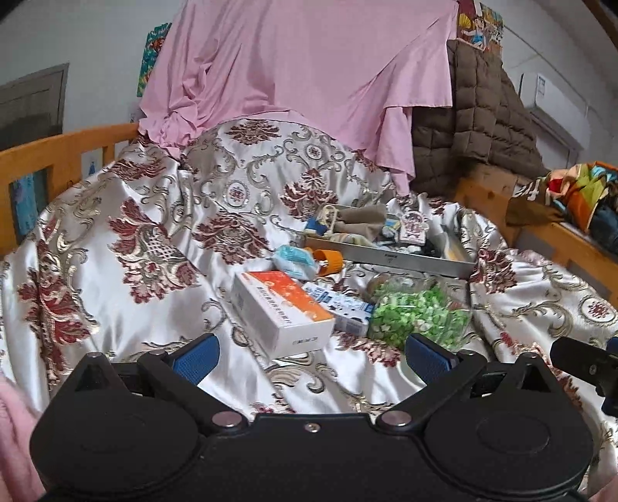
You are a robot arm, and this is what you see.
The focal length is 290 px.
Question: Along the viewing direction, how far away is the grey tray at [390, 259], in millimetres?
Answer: 547 millimetres

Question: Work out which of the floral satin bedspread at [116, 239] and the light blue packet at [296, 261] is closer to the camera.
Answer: the floral satin bedspread

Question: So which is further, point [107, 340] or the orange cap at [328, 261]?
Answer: the orange cap at [328, 261]

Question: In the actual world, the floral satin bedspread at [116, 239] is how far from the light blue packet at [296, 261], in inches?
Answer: 10.8 inches

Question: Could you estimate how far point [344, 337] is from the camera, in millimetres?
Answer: 362 millimetres

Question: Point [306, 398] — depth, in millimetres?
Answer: 251 millimetres

